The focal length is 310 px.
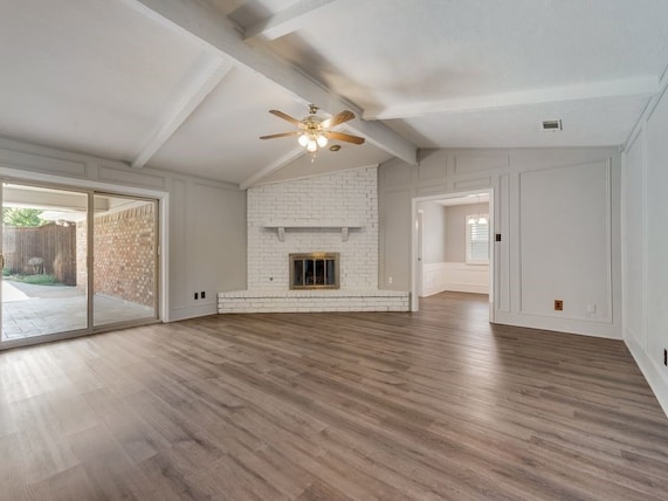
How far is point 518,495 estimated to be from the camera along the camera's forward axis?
1436 mm

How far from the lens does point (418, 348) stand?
3.54 metres

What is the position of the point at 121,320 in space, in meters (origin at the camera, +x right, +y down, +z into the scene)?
(-3.17, 1.04, 4.55)

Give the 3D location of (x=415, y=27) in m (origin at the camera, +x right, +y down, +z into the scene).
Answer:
(0.60, -1.63, 2.26)

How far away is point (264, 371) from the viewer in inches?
112

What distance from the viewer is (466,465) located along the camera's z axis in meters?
1.63

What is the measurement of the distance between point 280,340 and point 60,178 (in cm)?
345

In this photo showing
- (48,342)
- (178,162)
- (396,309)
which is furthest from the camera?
(396,309)

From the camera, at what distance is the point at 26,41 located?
222cm

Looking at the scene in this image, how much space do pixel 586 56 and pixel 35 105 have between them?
15.9 feet

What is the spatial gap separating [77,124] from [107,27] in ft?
5.35

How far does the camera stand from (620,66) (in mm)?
2456

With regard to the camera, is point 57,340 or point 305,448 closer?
point 305,448

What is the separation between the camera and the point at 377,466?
5.31ft

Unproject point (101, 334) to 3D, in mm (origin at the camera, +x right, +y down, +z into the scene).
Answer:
(-3154, 1133, 4131)

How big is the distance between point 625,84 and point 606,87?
12 centimetres

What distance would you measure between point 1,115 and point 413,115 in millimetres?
4256

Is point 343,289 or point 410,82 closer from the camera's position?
point 410,82

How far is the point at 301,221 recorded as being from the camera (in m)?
5.84

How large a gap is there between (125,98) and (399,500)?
3.89 m

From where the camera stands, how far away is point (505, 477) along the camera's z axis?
1.55 m

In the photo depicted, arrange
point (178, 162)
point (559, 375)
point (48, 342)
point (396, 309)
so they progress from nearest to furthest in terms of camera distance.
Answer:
1. point (559, 375)
2. point (48, 342)
3. point (178, 162)
4. point (396, 309)

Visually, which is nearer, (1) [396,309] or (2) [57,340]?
(2) [57,340]
